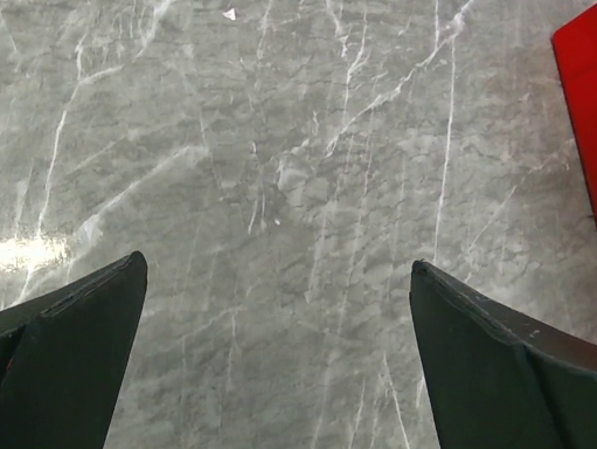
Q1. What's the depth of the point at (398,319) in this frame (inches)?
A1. 13.8 inches

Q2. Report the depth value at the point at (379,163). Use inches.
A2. 14.5 inches

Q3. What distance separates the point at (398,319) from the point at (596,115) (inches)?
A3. 12.0 inches

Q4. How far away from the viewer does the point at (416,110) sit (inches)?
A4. 15.5 inches

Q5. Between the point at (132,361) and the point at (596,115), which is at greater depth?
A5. the point at (596,115)

